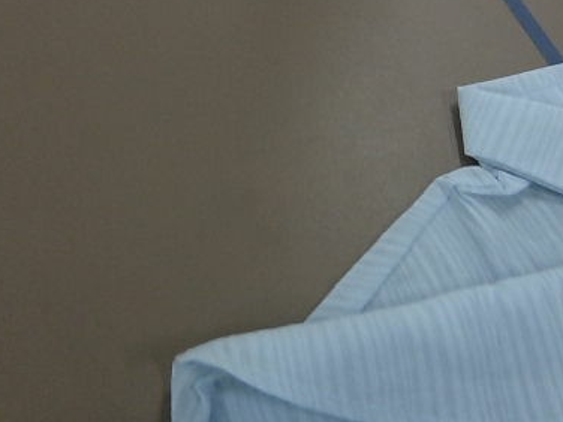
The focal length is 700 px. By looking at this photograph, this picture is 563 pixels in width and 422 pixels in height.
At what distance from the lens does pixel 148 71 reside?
1.086 ft

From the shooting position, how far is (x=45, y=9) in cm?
34.7

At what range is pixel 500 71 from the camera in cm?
34.3

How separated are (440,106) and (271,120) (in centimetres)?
8.2

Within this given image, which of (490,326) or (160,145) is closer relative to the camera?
(490,326)

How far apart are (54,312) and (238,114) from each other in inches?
4.61

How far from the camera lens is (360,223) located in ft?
0.975

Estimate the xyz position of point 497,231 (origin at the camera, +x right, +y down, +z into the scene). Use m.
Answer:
(0.092, 0.009, 0.294)

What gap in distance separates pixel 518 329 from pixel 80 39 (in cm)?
24.0

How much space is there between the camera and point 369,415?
0.252 meters

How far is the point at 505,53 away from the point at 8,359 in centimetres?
26.7

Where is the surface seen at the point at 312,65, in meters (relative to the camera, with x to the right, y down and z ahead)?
(0.015, -0.072, 0.338)

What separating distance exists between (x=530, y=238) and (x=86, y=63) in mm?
218

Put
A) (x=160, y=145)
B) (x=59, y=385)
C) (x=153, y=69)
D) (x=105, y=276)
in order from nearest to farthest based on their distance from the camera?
1. (x=59, y=385)
2. (x=105, y=276)
3. (x=160, y=145)
4. (x=153, y=69)

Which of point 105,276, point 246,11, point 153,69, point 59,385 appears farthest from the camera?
point 246,11

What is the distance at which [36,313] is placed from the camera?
0.894 feet

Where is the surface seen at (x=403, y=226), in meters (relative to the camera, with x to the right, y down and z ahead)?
(0.051, 0.007, 0.292)

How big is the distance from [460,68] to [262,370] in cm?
18.4

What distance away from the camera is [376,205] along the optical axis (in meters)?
0.301

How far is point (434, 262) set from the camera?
0.286 m

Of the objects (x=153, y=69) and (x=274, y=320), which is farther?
(x=153, y=69)

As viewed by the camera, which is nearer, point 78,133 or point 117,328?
point 117,328

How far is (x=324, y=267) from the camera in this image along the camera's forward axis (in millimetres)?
287
